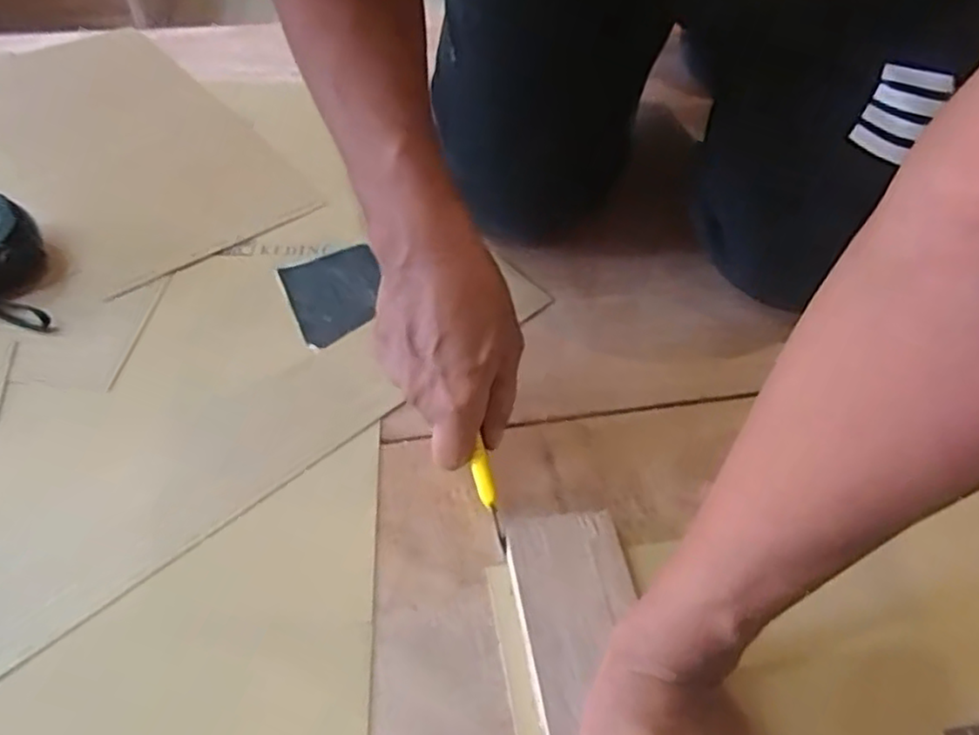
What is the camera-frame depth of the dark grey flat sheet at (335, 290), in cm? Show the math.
Opposite edges: (289, 306), (380, 272)
True size parallel to the image plane ≈ 7.5 cm
Size in the image = √((380 - 289)² + (306 - 272)²) = 97 px
Focal length ≈ 690 px
Distance from the camera = focal length × true size / size in the image = 690 × 7.5 / 97 = 53.4 cm
